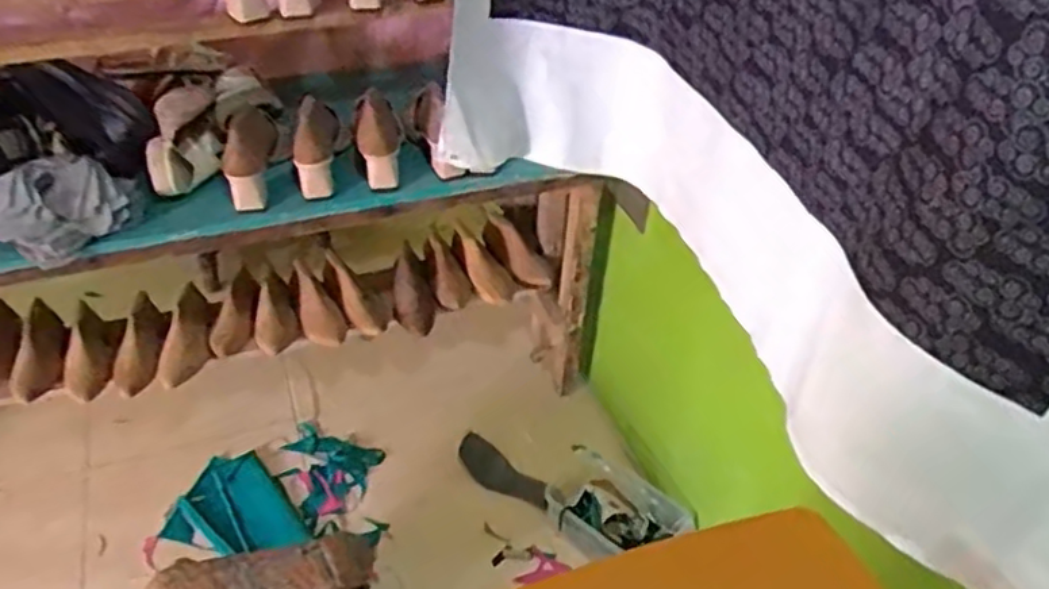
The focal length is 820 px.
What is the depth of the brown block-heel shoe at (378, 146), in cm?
133.3
